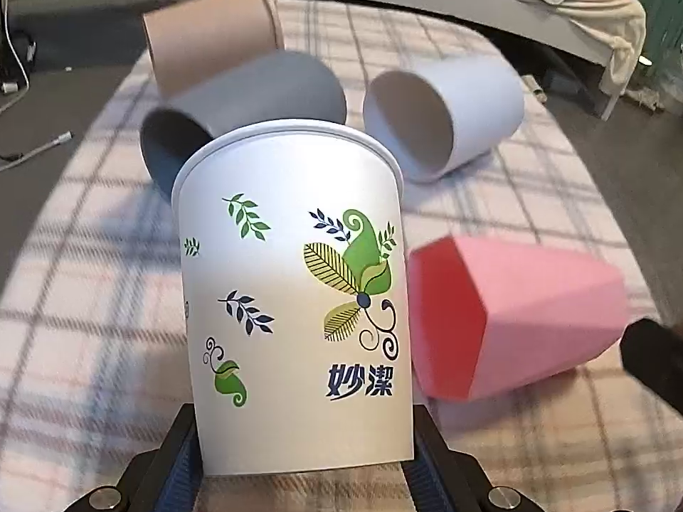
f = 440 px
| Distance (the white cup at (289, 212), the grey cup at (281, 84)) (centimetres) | 14.4 |
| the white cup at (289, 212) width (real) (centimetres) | 5.3 |
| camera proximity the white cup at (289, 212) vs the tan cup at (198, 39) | white cup |
